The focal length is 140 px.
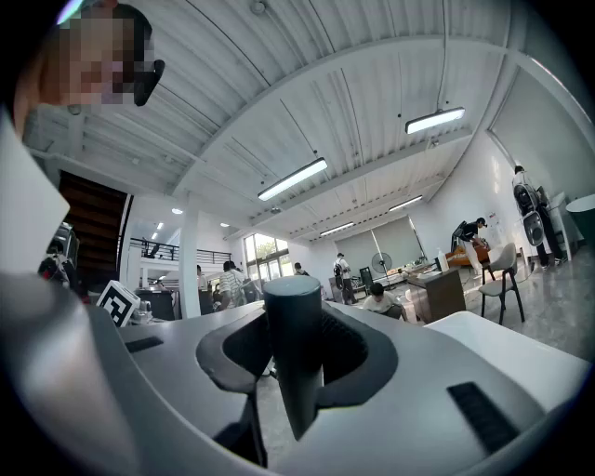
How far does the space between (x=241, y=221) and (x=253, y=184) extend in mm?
1133

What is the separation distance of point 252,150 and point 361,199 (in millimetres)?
3296

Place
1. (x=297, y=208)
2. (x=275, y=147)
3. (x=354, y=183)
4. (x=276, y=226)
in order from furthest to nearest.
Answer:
1. (x=276, y=226)
2. (x=297, y=208)
3. (x=354, y=183)
4. (x=275, y=147)

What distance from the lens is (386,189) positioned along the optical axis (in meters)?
3.592

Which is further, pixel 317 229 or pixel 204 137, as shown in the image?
pixel 317 229

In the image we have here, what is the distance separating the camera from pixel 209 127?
1.282 meters

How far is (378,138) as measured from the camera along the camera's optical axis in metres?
1.897

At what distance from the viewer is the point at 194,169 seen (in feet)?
5.108

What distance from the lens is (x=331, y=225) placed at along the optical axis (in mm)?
4762

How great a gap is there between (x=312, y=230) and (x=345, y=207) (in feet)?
4.603

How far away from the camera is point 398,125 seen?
164.2 cm

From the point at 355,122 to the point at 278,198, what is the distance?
206.2 centimetres

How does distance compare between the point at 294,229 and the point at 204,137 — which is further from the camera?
the point at 294,229

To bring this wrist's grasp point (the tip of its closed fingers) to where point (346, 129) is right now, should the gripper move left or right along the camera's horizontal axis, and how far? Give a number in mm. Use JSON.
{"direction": "right", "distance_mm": 698}

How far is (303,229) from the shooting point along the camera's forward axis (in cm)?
515.0

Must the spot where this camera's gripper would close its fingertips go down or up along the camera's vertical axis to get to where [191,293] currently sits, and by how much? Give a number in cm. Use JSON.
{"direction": "down", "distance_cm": 83.5}

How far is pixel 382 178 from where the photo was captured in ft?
10.018

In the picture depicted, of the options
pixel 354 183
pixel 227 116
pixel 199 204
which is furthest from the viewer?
pixel 354 183

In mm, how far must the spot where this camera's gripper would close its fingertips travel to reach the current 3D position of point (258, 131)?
2027

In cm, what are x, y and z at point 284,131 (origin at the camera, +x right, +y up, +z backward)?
(-18.1, 134.1, -161.8)

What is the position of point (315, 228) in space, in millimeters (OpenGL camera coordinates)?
(606, 179, -4993)

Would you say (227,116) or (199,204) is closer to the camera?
(227,116)

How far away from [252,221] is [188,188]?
1743 millimetres

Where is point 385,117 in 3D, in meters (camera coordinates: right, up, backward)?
(1.277, 1.705, -1.530)

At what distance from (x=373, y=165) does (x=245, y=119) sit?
7.644ft

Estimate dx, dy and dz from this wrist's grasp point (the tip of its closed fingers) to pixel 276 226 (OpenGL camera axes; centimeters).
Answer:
(-70.1, 27.3, -436.7)

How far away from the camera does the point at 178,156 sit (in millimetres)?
1453
